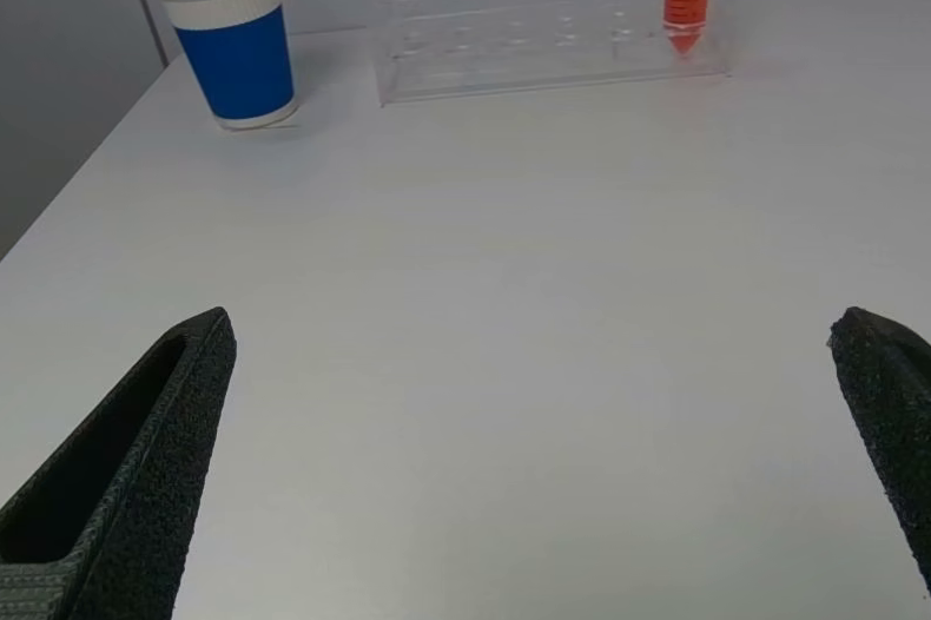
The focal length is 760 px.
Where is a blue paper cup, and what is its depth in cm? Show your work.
Pixel: (225, 19)
Edges: (185, 52), (286, 38)
Size in pixels = √((286 − 185)² + (52 − 38)²) = 102 px
True size ≈ 6.6 cm
Depth = focal length × true size ÷ size in pixels = 760 × 6.6 ÷ 102 = 49.2 cm
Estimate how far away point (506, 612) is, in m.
0.230
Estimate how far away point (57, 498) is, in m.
0.083
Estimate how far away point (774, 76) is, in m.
0.508
